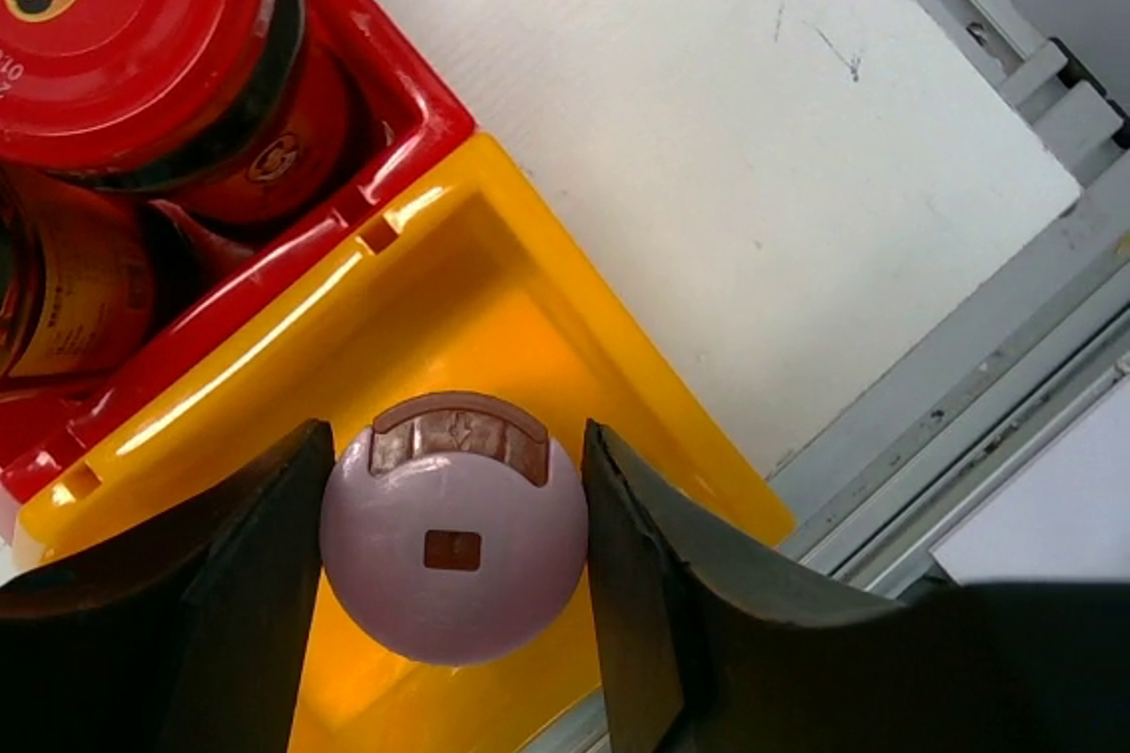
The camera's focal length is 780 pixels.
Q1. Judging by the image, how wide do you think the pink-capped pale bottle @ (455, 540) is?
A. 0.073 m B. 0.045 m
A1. B.

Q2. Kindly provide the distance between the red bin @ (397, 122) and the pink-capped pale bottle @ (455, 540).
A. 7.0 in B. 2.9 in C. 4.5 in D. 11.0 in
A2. C.

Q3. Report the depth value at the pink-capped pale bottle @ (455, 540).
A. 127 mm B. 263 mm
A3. A.

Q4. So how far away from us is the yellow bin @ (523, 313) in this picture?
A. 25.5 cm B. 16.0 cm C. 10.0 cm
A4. A.

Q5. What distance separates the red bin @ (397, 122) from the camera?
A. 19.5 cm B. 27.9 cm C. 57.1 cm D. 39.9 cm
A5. A.

